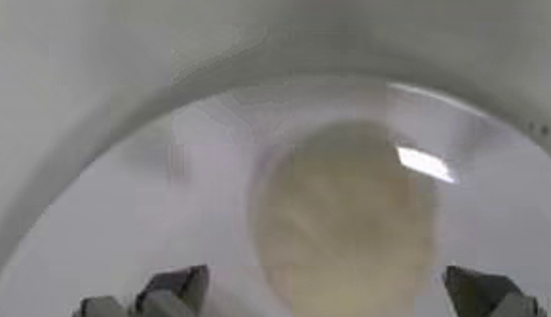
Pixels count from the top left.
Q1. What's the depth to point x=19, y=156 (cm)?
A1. It's roughly 27.5 cm from the lens.

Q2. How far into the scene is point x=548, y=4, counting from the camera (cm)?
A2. About 29.6 cm.

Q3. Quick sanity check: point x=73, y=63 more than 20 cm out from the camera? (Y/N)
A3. Y

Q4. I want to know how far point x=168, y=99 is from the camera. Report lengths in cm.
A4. Maybe 28.1 cm.

